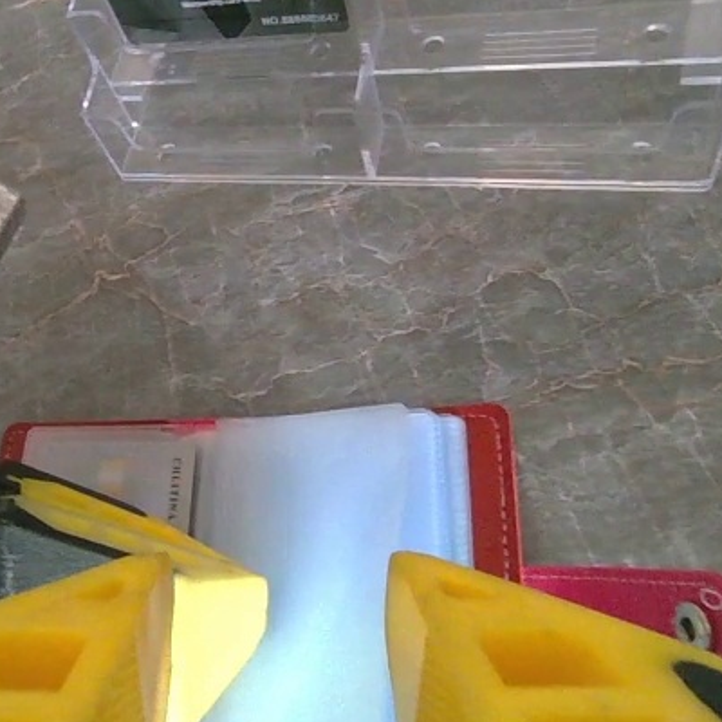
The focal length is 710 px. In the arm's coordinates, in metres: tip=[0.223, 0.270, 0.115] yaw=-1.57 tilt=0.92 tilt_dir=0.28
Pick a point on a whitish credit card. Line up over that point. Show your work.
Whitish credit card: pixel (147, 468)
Where the gripper would land: (418, 611)
Error right in the image ≈ -0.076 m
Error up in the image ≈ 0.041 m
Image right, in the arm's axes = (cos(yaw), sin(yaw)) = (cos(-1.57), sin(-1.57)) = (0.001, -1.000)
Image up, in the arm's axes = (-sin(yaw), cos(yaw)) = (1.000, 0.001)
Move = error right × image right + error up × image up = -0.076 × (0.001, -1.000) + 0.041 × (1.000, 0.001) = (0.041, 0.076) m
Goal = tip + move = (0.223, 0.270) + (0.041, 0.076) = (0.264, 0.346) m
Length of the move = √(0.041² + 0.076²) = 0.086 m
Lined up already (within 0.02 m)? 0.086 ≥ 0.02, so no
